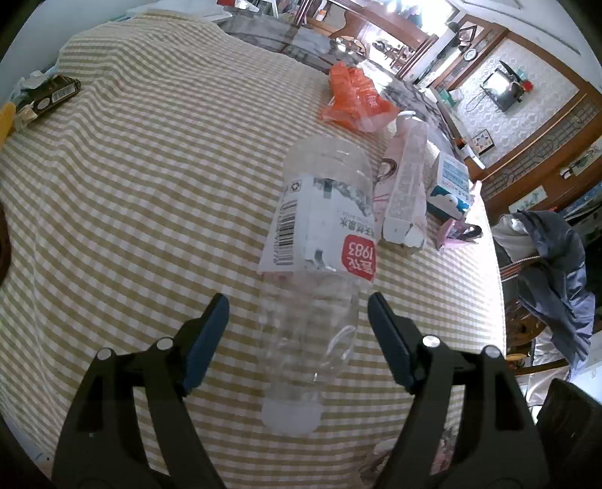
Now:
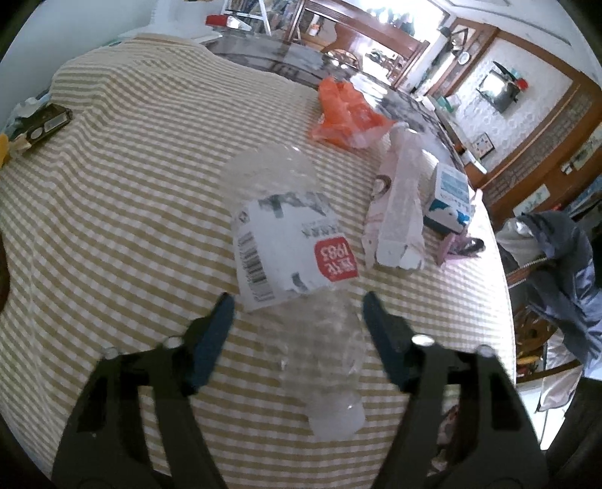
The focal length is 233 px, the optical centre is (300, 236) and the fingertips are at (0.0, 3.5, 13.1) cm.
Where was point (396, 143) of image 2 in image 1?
[402, 129]
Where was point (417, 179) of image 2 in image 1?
[422, 164]
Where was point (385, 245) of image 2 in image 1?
[392, 223]
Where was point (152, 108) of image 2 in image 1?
[164, 81]
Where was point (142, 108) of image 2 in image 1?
[154, 81]
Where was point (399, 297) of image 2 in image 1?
[400, 274]
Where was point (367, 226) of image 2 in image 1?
[374, 205]
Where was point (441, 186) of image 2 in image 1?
[443, 174]
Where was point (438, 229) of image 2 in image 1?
[438, 215]
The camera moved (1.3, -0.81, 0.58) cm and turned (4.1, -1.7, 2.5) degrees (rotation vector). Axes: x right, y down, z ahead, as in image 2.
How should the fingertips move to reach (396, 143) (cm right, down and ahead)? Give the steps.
Match in image 1: (402, 129)
Lens distortion: too large to triangulate
Depth by eye ≈ 22.4 cm
Right of the camera ≈ 10.5 cm
Down from the camera ≈ -10.1 cm
From the fingertips = (right, down, depth) − fingertips = (10.5, -10.1, 22.4) − (0.0, 3.5, 13.1) = (10.5, -13.6, 9.3) cm
Would closing now pinch that exact spot? no
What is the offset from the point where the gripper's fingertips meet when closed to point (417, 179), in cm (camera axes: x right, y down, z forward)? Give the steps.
Match in image 1: (422, 164)
Lens distortion: too large to triangulate
Depth by eye ≈ 18.5 cm
Right of the camera ≈ 10.6 cm
Down from the camera ≈ -5.0 cm
From the fingertips = (right, down, depth) − fingertips = (10.6, -5.0, 18.5) − (0.0, 3.5, 13.1) = (10.6, -8.5, 5.4) cm
Would closing now pinch that exact spot? no
